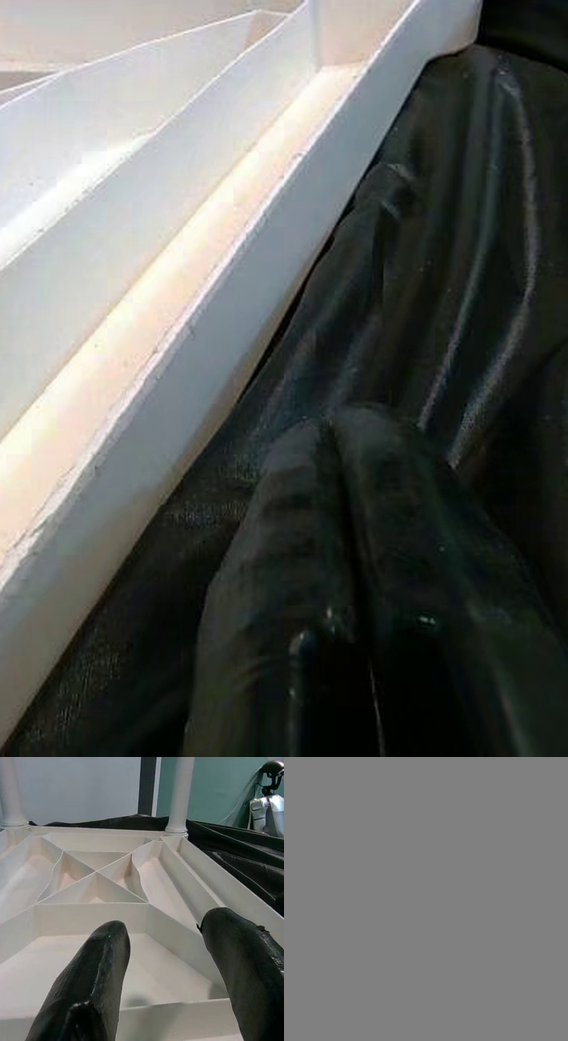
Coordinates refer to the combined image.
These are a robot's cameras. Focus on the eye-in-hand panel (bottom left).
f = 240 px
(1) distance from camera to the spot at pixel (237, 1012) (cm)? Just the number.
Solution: 7.3
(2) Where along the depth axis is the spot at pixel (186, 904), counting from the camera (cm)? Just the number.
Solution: 26.9
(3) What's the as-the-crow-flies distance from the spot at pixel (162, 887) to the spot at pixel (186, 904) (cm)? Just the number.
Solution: 5.6
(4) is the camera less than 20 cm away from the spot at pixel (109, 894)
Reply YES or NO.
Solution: NO
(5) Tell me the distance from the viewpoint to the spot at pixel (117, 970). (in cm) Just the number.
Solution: 7.9
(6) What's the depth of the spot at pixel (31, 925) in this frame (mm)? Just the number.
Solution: 195
